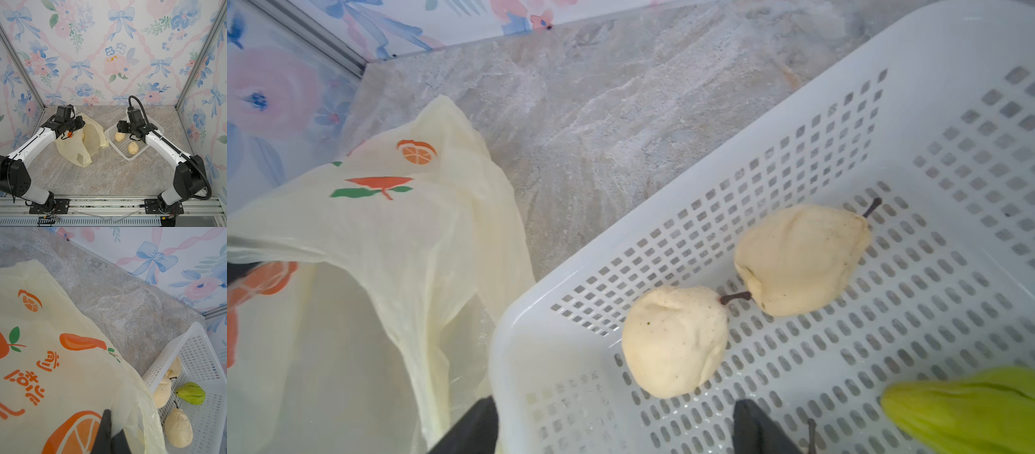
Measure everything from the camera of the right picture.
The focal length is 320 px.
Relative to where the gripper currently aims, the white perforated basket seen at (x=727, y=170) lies 6.8 centimeters to the right and 3.0 centimeters up.
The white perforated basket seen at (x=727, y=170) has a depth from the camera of 20.6 centimeters.
